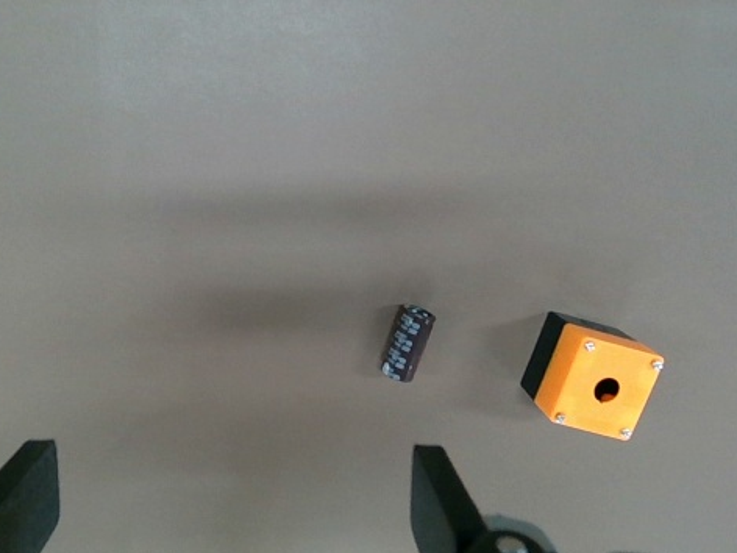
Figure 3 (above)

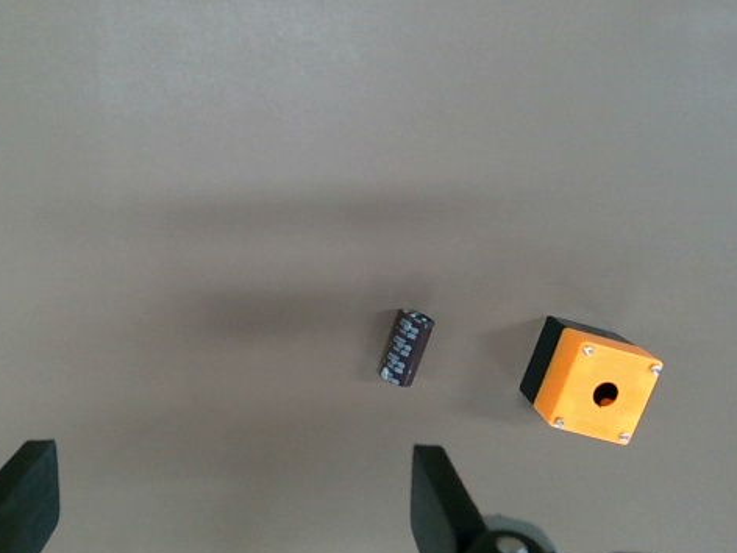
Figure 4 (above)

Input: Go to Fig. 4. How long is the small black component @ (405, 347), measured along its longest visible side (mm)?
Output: 68 mm
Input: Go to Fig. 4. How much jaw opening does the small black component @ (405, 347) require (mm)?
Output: 32 mm
